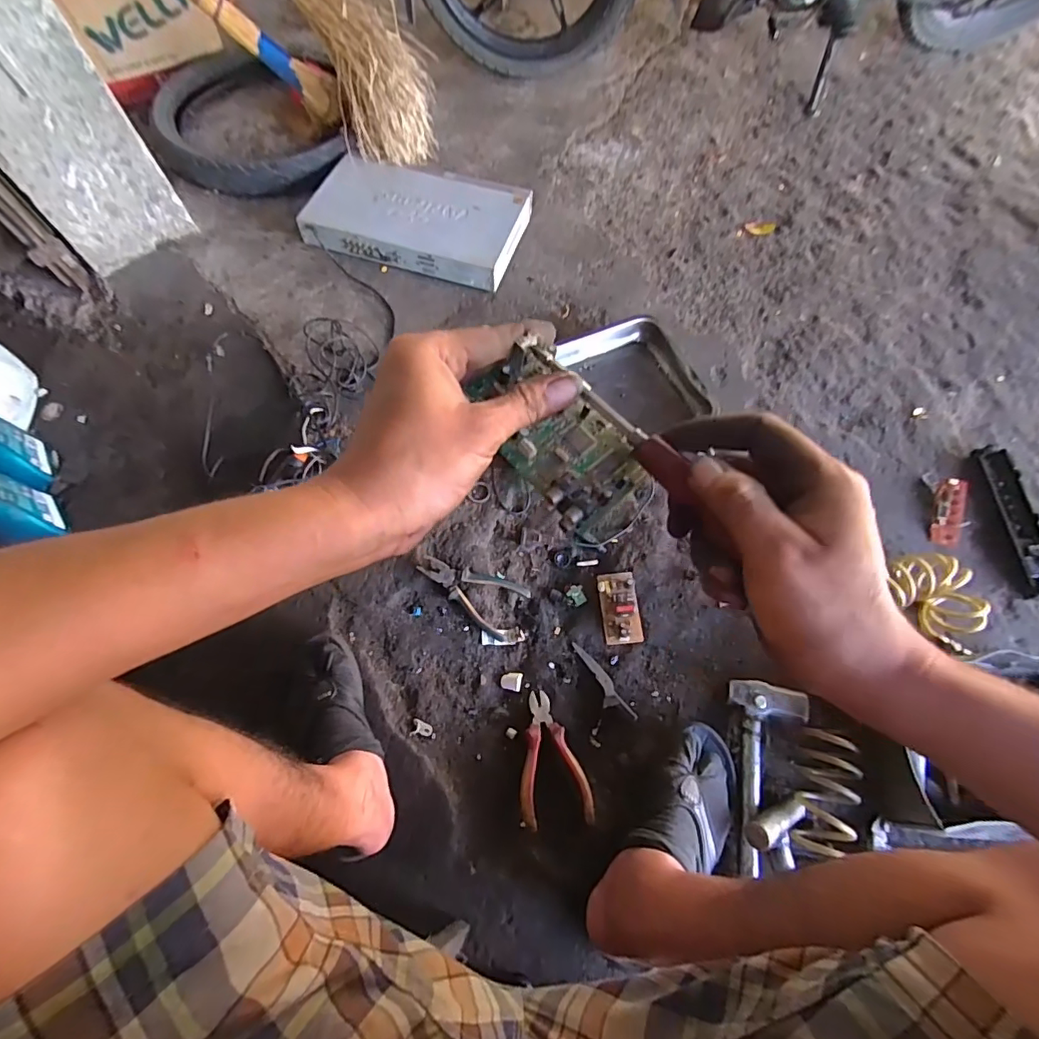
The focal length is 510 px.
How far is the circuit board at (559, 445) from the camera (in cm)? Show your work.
Edges: (492, 366), (632, 526)
True span ≈ 12.3 cm
Span in the image = √((632 - 492)² + (526 - 366)²) = 213 px
Distance from the camera = focal length × true span / span in the image = 510 × 12.3 / 213 = 29.5 cm
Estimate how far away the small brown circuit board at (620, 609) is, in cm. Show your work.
Edges: (615, 573), (625, 645)
True span ≈ 11.4 cm
Span in the image = √((625 - 615)² + (645 - 573)²) = 73 px
Distance from the camera = focal length × true span / span in the image = 510 × 11.4 / 73 = 79.6 cm
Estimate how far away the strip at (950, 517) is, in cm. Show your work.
Edges: (954, 478), (943, 547)
True span ≈ 11.7 cm
Span in the image = √((954 - 943)² + (547 - 478)²) = 70 px
Distance from the camera = focal length × true span / span in the image = 510 × 11.7 / 70 = 85.2 cm
